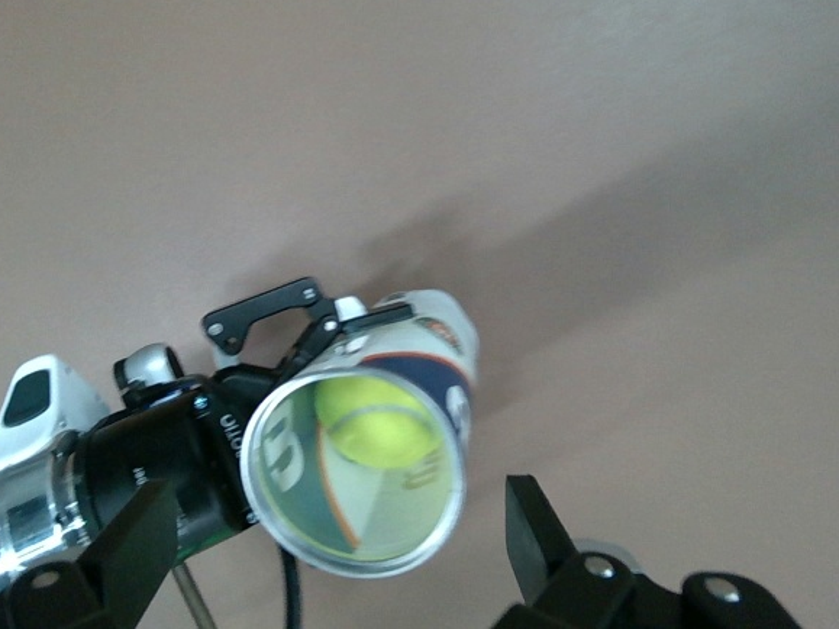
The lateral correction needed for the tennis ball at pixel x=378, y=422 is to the right.
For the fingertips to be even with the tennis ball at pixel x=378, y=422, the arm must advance 3.4in.
